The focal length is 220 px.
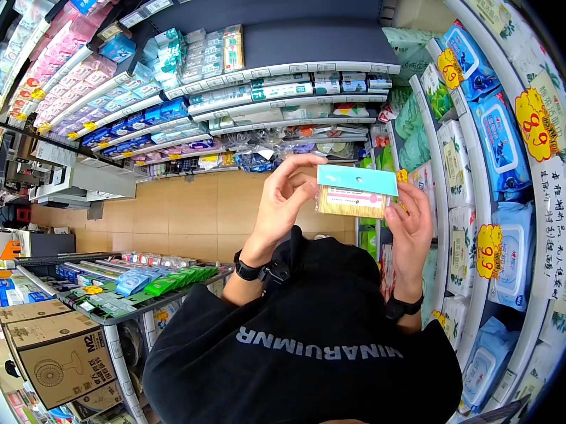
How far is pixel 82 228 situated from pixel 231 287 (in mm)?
2869

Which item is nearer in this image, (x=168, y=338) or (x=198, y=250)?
(x=168, y=338)

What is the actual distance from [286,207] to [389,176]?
0.157 meters

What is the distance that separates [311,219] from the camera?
1.703 meters

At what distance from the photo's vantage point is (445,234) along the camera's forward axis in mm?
455

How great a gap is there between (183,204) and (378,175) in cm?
175.8

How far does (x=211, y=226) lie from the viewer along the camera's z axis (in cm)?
168.7

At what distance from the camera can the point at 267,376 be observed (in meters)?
0.212

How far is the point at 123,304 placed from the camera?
0.530 m

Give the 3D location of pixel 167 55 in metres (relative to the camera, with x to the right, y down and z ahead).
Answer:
(-0.420, -0.606, 0.587)

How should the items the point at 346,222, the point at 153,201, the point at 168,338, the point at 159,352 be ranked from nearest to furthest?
the point at 159,352, the point at 168,338, the point at 346,222, the point at 153,201

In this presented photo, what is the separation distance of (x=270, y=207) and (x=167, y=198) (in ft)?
5.989

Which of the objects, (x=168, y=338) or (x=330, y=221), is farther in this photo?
(x=330, y=221)

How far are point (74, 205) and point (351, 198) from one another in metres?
2.905

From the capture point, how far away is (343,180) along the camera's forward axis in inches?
11.33

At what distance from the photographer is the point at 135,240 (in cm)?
182.7

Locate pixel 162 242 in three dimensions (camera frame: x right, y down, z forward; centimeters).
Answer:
(-109.4, 28.2, 176.7)

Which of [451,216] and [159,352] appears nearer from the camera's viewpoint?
[159,352]

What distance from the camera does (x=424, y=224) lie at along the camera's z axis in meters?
0.277

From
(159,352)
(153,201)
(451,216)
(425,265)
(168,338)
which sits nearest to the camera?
(159,352)

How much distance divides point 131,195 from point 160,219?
50.0cm

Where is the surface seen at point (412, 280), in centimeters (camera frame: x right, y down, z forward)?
(21.0, 10.8, 29.2)

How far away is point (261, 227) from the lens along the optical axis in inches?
12.42
